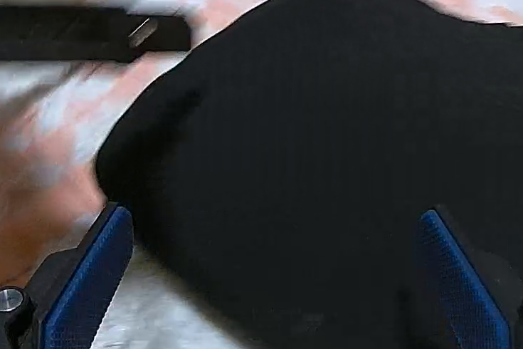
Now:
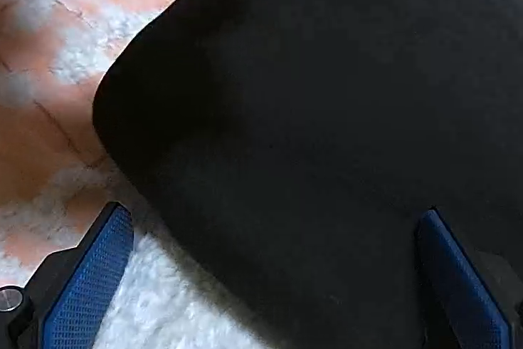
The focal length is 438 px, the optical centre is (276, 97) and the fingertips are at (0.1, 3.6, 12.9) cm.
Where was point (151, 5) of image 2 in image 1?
[132, 97]
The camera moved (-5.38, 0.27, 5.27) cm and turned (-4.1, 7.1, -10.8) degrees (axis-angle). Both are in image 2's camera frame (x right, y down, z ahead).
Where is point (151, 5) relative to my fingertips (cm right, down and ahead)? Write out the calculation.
In image 1: (132, 97)
Lens distortion: small
With the camera's turn undone = (132, 97) rotated by (4.1, -7.1, 10.8) degrees = (74, 31)
Disparity in x = 74 - 151 = -77 px
Pixels from centre = 74 - 276 = -202 px
Depth = (focal length * move right - pixels from centre * move ahead) / disparity = (438 * (-5.38) - (-202) * 5.27) / (-77) = (-2356.44 - (-1064.54)) / (-77) = -1291.9 / (-77) = 16.8 cm
Right of the camera ~ -5.1 cm
Down from the camera ~ -3.7 cm
Offset = (right, down, depth) - fingertips = (-5.1, -3.7, 16.8) - (0.1, 3.6, 12.9) = (-5.2, -7.3, 3.9) cm
Between the fingers? no
